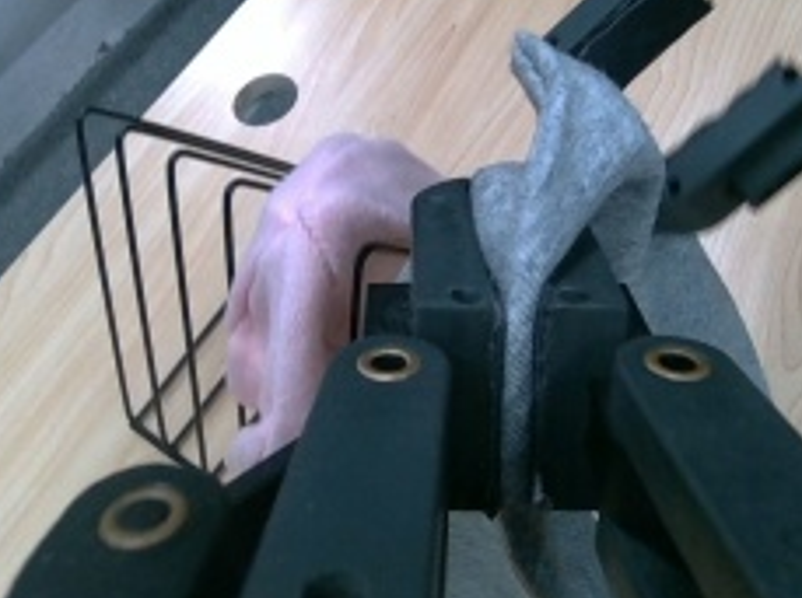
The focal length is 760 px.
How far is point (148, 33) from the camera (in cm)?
155.1
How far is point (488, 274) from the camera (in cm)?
8.6
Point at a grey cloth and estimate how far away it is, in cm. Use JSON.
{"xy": [586, 180], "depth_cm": 9.3}
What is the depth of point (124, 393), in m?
0.429
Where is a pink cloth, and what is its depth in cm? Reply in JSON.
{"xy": [341, 204], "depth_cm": 24.2}
